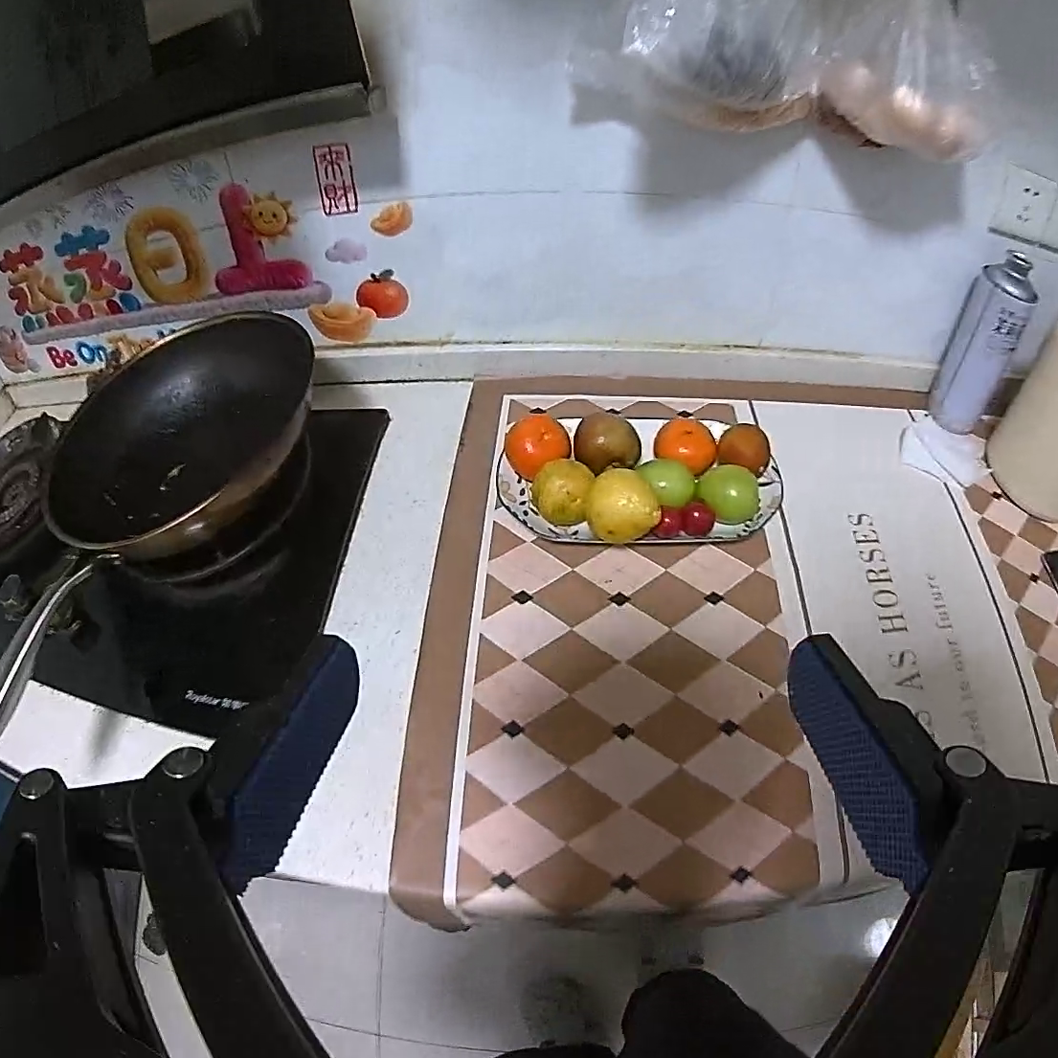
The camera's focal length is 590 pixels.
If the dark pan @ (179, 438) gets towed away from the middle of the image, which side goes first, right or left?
Left
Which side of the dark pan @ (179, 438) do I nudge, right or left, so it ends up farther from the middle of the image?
Right
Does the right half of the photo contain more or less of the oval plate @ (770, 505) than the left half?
More
